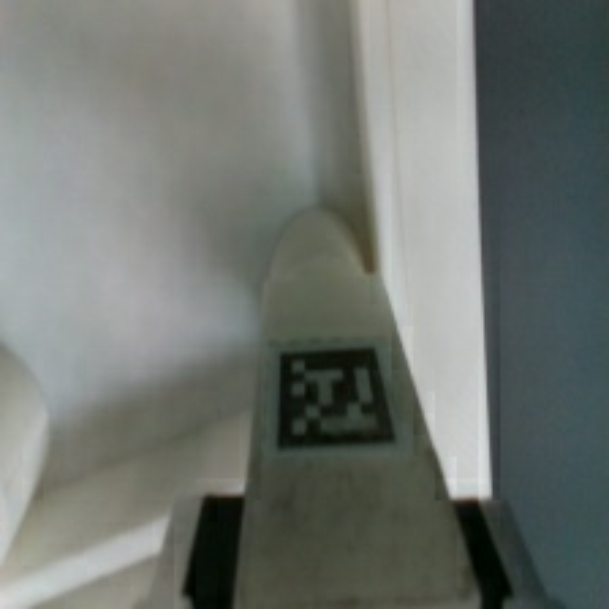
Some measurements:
Q: Please tell me the depth of the spot at (172, 265) as seen from the camera.
A: about 14.0 cm
Q: Checking: how far is the spot at (376, 153) from my camera right now?
A: about 11.1 cm
Q: What is the depth separation between the spot at (387, 191) and the spot at (207, 324), the farther of the two?
A: about 3.2 cm
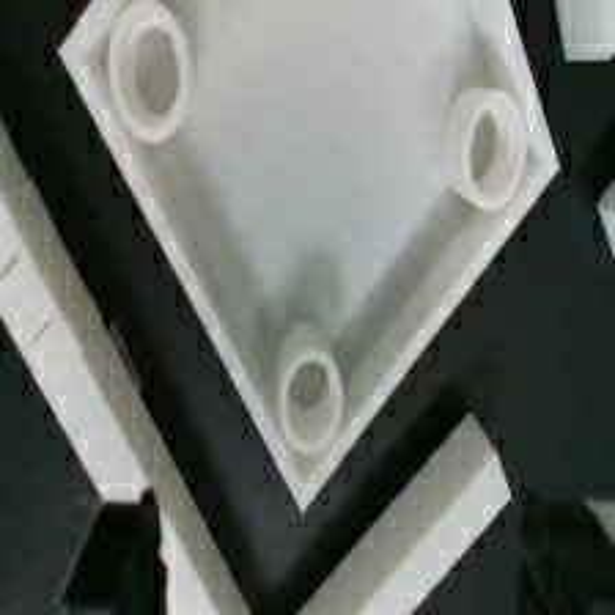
Q: Please tell me the depth of the spot at (591, 457) as seen from the camera.
A: about 28.6 cm
Q: Checking: how far is the spot at (506, 83) from my camera right now?
A: about 21.8 cm
